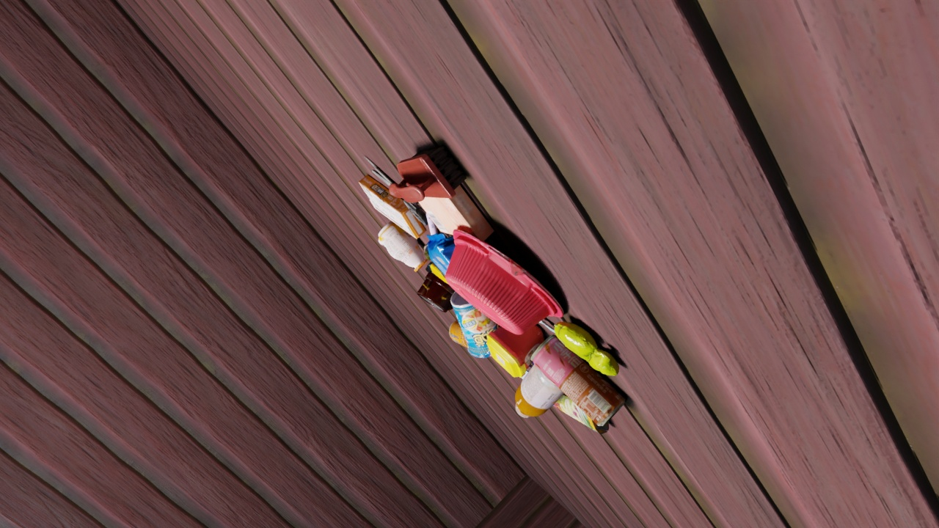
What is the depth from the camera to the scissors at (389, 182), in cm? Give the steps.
Edge pixels: (364, 158), (426, 221)
Actual span across the line of sight: about 15.2 cm
Apparent span = sqrt((426 - 364)^2 + (221 - 158)^2) = 88 px
Focal length: about 670 px
Depth = focal length * actual span / apparent span = 670 * 15.2 / 88 = 115.7 cm
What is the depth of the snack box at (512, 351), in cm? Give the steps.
Edge pixels: (487, 337), (545, 337)
Actual span across the line of sight: about 9.7 cm
Apparent span = 545 - 487 = 58 px
Depth = focal length * actual span / apparent span = 670 * 9.7 / 58 = 112.1 cm
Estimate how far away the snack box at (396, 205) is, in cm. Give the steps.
Edge pixels: (359, 181), (426, 233)
Actual span across the line of sight: about 15.9 cm
Apparent span = sqrt((426 - 359)^2 + (233 - 181)^2) = 85 px
Depth = focal length * actual span / apparent span = 670 * 15.9 / 85 = 125.3 cm
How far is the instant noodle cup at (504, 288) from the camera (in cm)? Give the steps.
Edge pixels: (454, 231), (562, 316)
Actual span across the line of sight: about 19.1 cm
Apparent span = sqrt((562 - 454)^2 + (316 - 231)^2) = 137 px
Depth = focal length * actual span / apparent span = 670 * 19.1 / 137 = 93.4 cm
